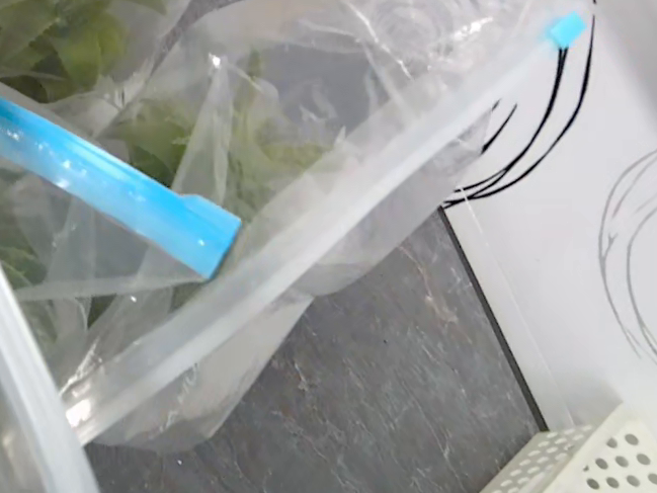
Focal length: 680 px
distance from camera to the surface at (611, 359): 679 mm
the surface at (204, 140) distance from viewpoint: 209 mm
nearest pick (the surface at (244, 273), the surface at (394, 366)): the surface at (244, 273)
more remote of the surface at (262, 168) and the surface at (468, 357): the surface at (468, 357)
